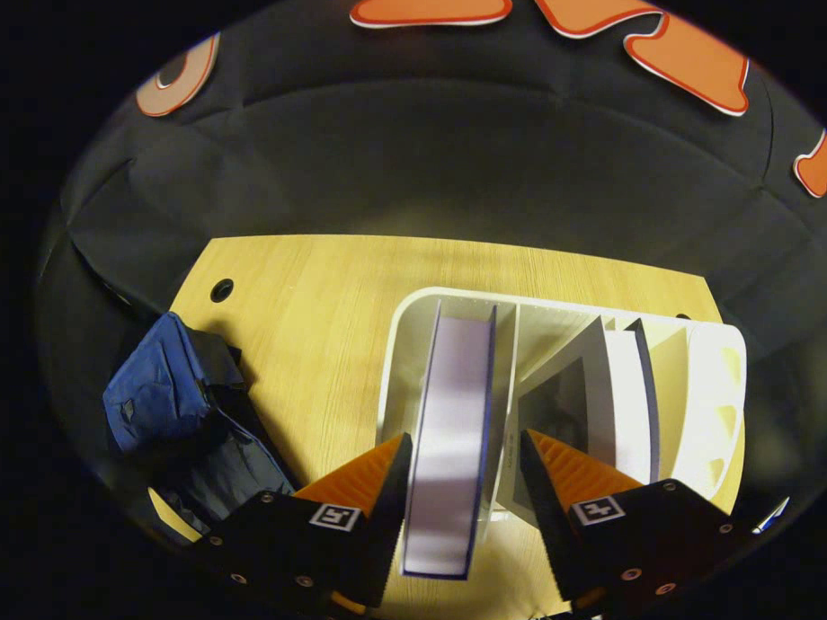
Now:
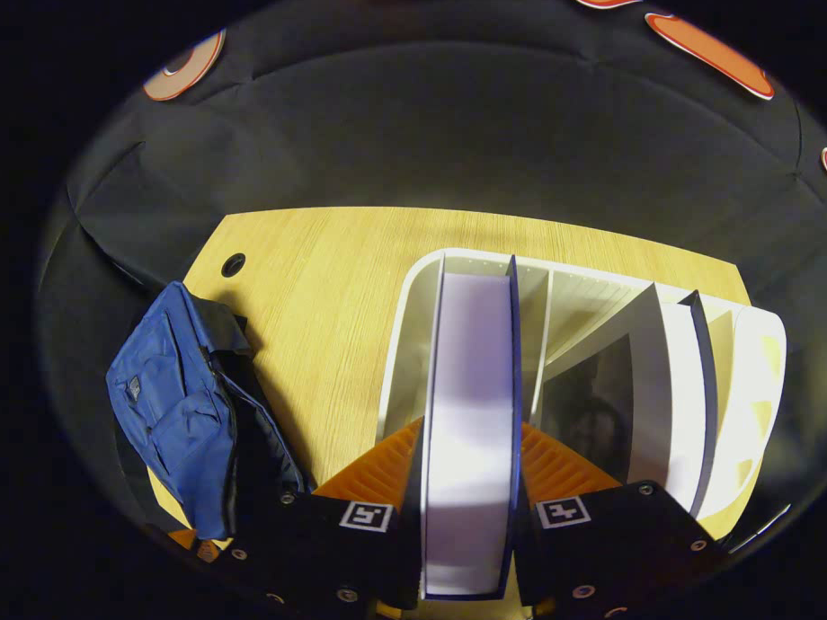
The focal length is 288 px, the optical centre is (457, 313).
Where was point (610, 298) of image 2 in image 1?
[571, 324]
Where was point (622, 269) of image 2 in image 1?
[590, 289]
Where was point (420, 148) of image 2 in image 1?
[401, 182]
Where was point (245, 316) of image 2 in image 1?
[238, 347]
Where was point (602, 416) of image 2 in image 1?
[565, 427]
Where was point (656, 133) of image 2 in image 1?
[623, 163]
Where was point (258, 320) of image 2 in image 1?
[249, 347]
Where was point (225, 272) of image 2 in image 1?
[214, 297]
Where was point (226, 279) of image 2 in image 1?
[216, 304]
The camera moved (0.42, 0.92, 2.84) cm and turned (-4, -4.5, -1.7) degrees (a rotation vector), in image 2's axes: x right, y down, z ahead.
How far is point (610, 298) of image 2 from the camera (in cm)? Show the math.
Same point in image 1: (571, 324)
Lens distortion: too large to triangulate
Depth by eye ≈ 18.2 cm
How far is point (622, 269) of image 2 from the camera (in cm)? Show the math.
Same point in image 1: (590, 289)
Lens distortion: too large to triangulate
Depth by eye ≈ 39.3 cm
